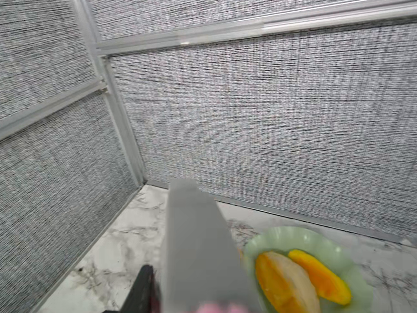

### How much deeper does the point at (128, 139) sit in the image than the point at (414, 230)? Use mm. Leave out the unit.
252

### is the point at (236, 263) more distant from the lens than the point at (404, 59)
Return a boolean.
false

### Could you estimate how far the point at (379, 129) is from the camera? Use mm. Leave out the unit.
445

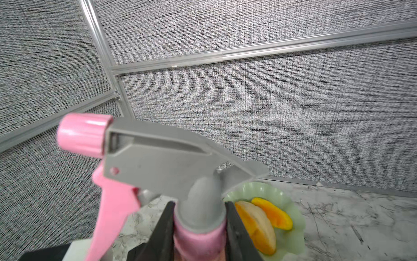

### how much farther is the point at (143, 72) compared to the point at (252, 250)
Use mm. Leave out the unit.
547

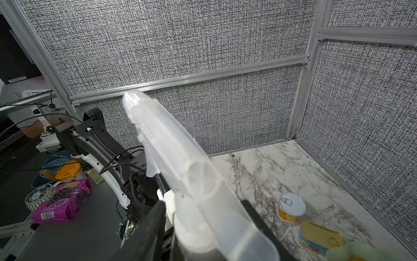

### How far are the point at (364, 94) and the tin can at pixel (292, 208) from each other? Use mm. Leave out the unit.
419

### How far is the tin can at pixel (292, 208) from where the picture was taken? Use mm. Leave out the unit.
463

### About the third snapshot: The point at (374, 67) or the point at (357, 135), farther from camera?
point at (357, 135)

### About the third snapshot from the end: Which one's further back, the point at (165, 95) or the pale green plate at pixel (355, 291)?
point at (165, 95)

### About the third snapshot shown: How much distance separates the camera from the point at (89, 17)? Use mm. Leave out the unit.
489

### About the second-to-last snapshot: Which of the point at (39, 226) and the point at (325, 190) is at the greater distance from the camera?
point at (325, 190)

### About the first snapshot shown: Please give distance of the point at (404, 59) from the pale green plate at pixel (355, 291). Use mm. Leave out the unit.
393

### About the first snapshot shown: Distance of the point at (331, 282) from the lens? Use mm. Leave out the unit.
448

